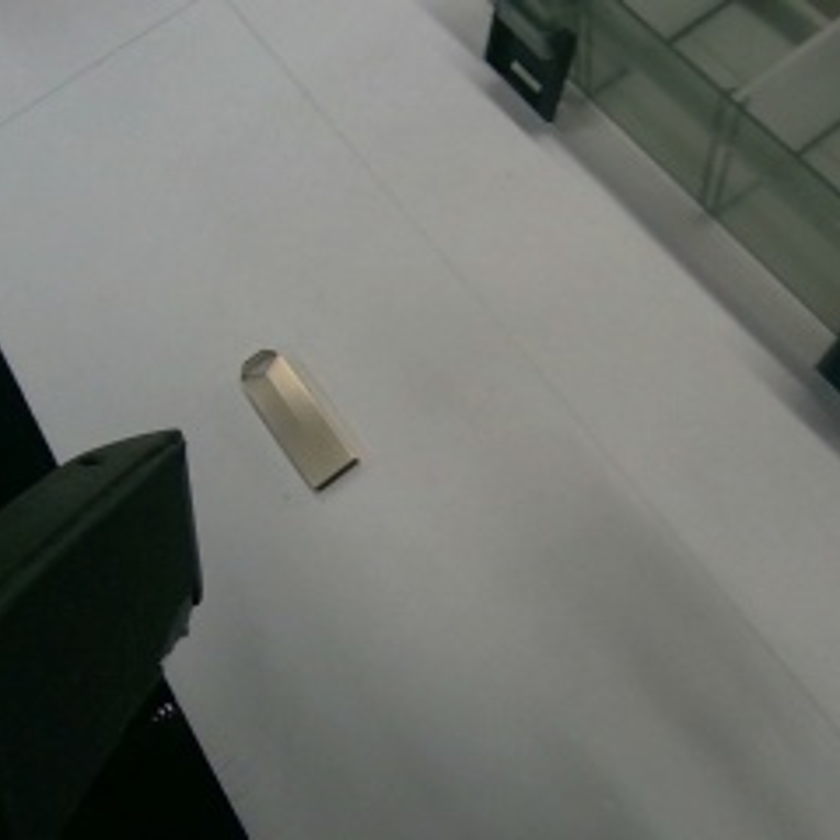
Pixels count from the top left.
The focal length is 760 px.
The camera sees the small shiny metal strip at 309,432 at a depth of 18 cm.
